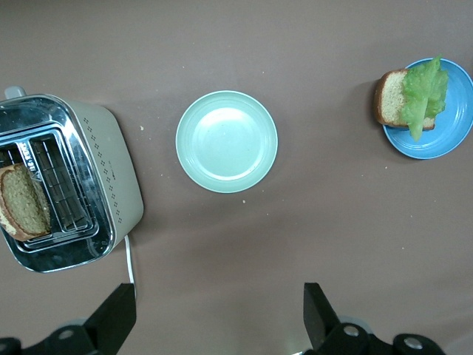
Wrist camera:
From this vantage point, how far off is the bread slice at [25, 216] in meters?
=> 0.387 m
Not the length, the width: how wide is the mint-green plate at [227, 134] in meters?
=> 0.199 m
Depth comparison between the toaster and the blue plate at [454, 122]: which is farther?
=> the blue plate
